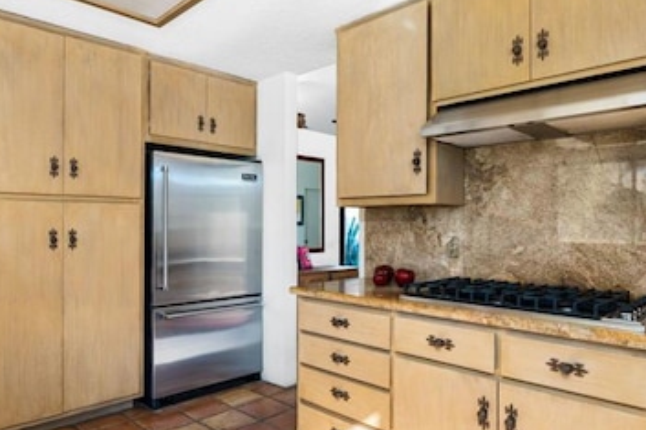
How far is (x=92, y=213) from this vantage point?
303 cm

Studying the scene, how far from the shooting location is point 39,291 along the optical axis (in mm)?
2790

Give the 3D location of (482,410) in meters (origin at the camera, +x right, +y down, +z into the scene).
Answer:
(0.63, 0.78, 1.87)

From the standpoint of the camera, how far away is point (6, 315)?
105 inches

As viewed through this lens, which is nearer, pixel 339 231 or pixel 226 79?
pixel 226 79

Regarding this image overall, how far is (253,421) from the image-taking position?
3.01 m

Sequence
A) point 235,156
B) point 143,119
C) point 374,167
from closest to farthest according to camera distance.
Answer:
point 374,167 < point 143,119 < point 235,156

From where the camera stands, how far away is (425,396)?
2067 mm

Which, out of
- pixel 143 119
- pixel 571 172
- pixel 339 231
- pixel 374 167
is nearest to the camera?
pixel 571 172

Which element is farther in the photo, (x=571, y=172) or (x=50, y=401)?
(x=50, y=401)

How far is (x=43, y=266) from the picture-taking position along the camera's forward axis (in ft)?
9.23

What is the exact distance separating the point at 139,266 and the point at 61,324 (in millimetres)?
591

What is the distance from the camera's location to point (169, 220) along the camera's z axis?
3293 millimetres

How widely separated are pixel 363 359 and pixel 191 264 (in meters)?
1.60

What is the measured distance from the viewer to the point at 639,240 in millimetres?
2058

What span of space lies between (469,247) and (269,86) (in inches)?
84.5

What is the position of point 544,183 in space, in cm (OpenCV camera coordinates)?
(108, -15, 235)

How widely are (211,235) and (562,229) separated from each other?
2322 millimetres

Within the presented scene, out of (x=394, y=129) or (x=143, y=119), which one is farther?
(x=143, y=119)

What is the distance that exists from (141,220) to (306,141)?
12.4ft

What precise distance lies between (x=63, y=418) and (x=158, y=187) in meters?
1.55

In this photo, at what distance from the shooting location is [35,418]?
9.06ft

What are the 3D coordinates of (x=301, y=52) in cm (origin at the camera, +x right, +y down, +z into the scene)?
(-15, -111, 332)
